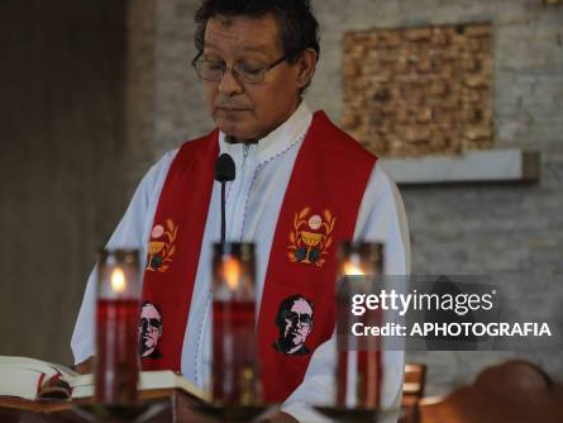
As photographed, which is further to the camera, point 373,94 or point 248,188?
point 373,94

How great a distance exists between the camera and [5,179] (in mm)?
14092

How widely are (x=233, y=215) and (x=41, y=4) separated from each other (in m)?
8.00

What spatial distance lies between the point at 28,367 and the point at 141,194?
220 centimetres

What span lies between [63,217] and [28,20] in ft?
3.57

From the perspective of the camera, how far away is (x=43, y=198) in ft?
47.1

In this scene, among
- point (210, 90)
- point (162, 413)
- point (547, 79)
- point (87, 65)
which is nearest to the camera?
point (162, 413)

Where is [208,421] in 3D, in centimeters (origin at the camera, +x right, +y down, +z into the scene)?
(-13, 37, 460)

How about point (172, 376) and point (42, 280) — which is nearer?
point (172, 376)

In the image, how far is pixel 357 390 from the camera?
331cm

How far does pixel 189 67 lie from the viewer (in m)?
13.7

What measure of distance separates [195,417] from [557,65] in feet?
25.9

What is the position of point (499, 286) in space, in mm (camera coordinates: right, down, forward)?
(1009, 349, 12233)

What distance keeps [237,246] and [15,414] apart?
5.05ft

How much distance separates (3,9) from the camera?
46.5ft

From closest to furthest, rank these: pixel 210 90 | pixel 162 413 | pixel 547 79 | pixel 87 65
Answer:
pixel 162 413 < pixel 210 90 < pixel 547 79 < pixel 87 65

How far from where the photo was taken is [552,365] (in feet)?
39.5

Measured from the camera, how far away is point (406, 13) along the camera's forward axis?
1278cm

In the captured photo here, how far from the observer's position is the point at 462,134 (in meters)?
12.4

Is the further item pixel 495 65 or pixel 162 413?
pixel 495 65

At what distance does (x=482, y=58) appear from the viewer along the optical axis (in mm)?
12389

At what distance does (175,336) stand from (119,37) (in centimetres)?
843

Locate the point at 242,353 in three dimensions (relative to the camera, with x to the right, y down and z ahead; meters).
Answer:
(-0.05, 0.18, 3.26)
